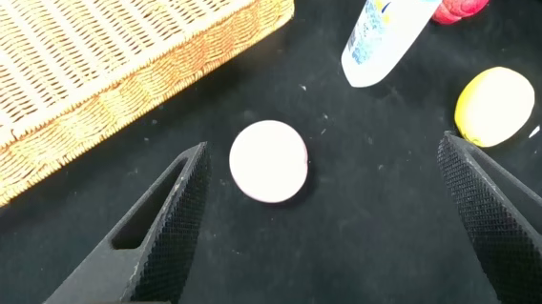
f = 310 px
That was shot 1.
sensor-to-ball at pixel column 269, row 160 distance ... 250 mm
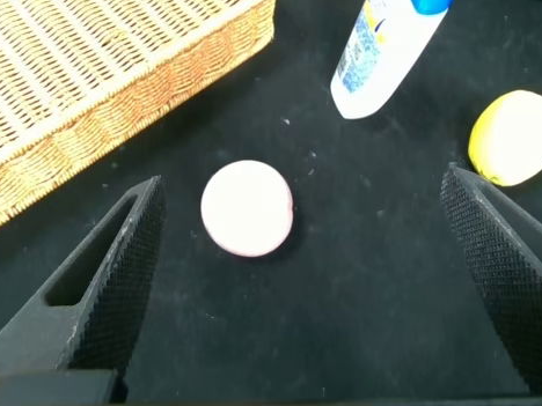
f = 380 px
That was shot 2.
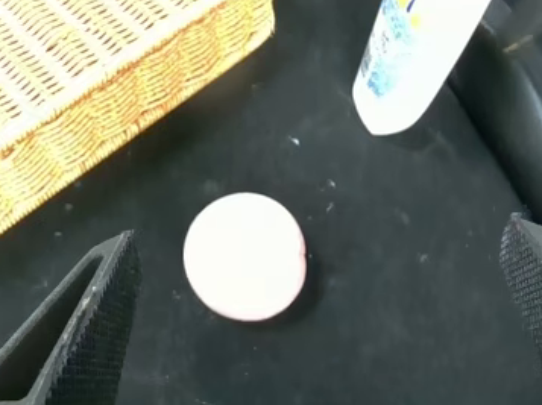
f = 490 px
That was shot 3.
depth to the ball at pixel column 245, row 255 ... 256 mm
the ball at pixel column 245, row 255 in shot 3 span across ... 65 mm
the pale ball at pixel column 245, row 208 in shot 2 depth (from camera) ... 259 mm
